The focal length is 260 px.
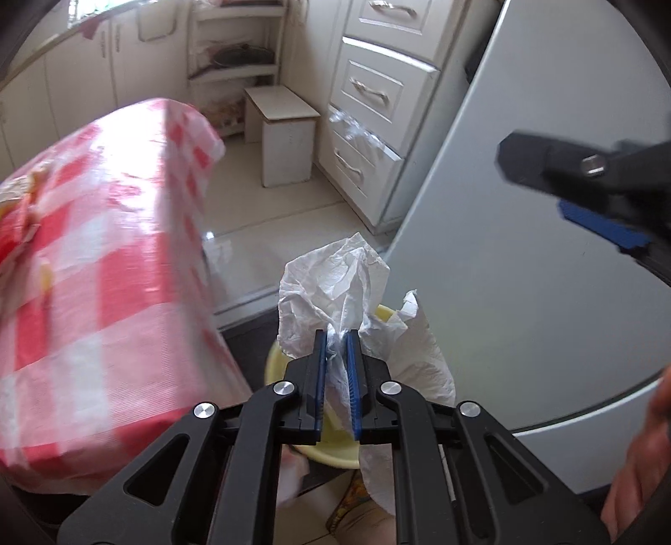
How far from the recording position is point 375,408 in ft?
0.24

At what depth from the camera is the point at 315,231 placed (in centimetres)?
75.0

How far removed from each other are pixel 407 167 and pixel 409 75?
21.5 cm

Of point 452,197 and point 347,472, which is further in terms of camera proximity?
point 347,472

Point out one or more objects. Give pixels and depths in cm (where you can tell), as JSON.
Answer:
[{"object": "crumpled white paper towel", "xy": [336, 285], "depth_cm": 13.0}, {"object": "yellow bin", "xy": [336, 453]}]

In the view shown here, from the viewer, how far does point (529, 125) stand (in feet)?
0.54

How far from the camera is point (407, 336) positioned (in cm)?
11.6

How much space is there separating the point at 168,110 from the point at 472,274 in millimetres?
506

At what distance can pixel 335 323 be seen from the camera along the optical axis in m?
0.12

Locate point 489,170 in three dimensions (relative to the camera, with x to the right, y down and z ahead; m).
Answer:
(0.170, -0.111, 0.229)

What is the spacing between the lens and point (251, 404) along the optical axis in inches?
2.79

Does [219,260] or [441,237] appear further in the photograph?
[219,260]

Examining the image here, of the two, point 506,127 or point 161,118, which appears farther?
point 161,118

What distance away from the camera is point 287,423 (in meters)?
0.07

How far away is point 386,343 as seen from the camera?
117 mm

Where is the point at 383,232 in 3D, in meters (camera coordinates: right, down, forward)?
(0.150, -0.122, 0.775)

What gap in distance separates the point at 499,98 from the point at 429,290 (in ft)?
0.95

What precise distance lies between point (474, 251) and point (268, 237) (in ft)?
1.84
